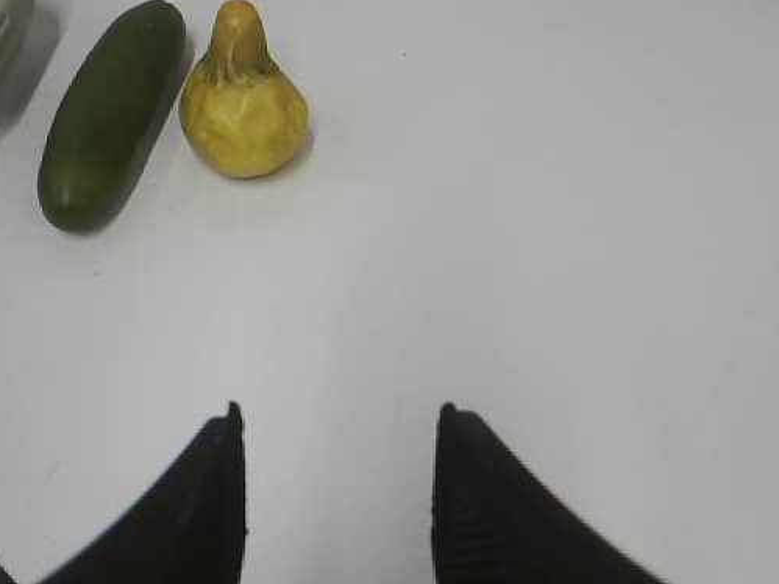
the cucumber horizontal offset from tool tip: 11.4 centimeters left
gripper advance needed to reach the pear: 30.4 centimeters
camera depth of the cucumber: 42.1 centimeters
